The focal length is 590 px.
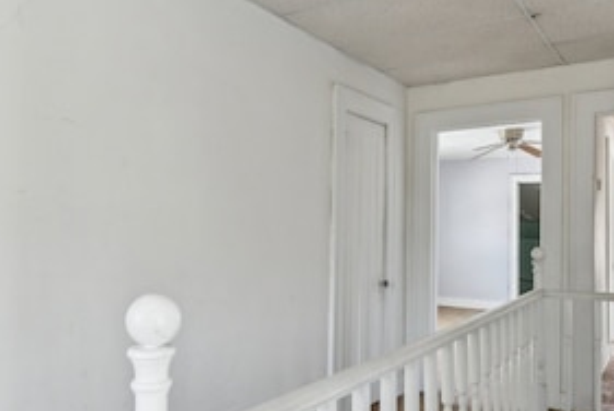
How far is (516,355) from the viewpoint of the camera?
8.11 feet

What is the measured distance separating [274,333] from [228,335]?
335 millimetres

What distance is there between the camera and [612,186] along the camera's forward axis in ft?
14.2

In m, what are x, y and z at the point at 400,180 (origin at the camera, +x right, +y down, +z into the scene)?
(0.66, -0.17, 4.10)

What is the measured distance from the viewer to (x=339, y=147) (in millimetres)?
3412

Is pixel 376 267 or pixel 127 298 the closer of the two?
pixel 127 298

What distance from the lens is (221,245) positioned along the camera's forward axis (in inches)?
102

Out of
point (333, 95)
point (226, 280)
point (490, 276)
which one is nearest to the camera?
point (226, 280)

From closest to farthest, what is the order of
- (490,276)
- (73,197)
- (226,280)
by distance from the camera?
(73,197), (226,280), (490,276)

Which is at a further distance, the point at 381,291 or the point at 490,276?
the point at 490,276

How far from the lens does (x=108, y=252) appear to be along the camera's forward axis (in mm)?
2092

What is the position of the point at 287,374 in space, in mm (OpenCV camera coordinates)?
(-93, 850, 2945)

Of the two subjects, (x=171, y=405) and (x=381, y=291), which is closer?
(x=171, y=405)

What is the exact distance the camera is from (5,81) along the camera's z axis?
1816 millimetres

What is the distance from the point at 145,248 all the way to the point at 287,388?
1.15 metres

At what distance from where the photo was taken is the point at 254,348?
2.75 metres

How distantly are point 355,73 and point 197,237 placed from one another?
1.64 meters

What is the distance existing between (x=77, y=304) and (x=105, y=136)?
0.58 meters

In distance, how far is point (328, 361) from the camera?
3.25 meters

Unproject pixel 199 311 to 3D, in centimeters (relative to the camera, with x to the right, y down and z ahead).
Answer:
(-44, 44, 245)

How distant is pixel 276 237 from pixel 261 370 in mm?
638

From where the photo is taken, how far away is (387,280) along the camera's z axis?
3.92 m

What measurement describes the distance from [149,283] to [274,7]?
4.73 ft
